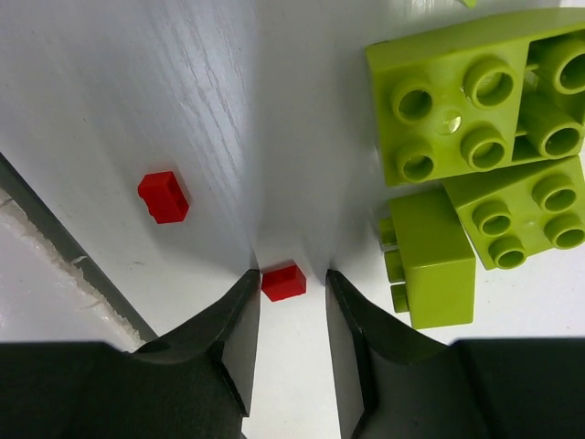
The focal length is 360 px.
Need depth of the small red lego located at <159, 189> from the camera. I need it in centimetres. Somewhere near 11.5cm.
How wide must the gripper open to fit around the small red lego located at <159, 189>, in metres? The small red lego located at <159, 189>: about 0.012m.
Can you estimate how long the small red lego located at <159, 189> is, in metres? Roughly 0.017m.
